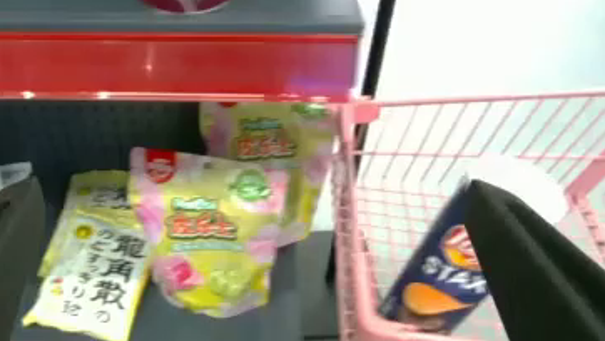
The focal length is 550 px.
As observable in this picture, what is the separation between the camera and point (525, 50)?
2234 millimetres

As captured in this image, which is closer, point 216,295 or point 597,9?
point 216,295

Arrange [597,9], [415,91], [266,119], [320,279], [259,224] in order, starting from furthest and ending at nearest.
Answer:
[597,9] > [415,91] > [320,279] > [266,119] > [259,224]

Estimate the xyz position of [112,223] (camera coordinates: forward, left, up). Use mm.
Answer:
(714, 258, -71)

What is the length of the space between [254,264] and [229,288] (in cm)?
4.6

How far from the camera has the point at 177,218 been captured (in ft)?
1.920

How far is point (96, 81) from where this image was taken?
1.082 ft

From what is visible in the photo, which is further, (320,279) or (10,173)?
(320,279)

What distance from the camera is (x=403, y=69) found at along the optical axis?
2.070 m

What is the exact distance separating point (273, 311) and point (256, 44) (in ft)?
1.340

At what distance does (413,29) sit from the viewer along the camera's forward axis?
226.4cm

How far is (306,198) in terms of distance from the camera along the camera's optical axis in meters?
0.705

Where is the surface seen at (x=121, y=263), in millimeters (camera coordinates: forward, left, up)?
(663, 229, -117)

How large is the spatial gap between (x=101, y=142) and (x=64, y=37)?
0.456 meters

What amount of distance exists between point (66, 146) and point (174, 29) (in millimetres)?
498

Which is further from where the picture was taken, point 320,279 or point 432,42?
point 432,42

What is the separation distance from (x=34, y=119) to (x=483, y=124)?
1414mm

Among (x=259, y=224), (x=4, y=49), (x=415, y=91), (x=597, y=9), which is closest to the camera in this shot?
(x=4, y=49)

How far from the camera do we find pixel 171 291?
63.9cm

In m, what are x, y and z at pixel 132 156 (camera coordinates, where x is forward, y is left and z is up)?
(0.577, 0.184, 0.016)

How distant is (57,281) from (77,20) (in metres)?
0.412

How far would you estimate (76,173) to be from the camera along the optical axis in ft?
2.573

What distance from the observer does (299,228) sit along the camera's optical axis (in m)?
0.726
